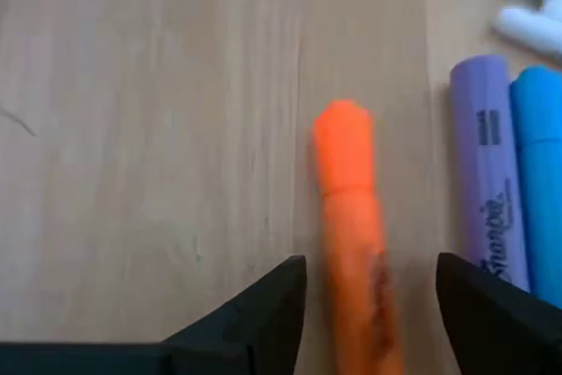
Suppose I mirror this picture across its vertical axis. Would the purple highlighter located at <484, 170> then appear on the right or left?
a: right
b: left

b: left

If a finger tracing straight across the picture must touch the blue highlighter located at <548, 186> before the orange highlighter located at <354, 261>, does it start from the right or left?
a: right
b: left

a: right

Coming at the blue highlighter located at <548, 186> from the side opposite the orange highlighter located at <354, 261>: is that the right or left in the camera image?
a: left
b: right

b: right

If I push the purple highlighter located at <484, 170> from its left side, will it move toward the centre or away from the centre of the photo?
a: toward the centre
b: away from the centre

b: away from the centre

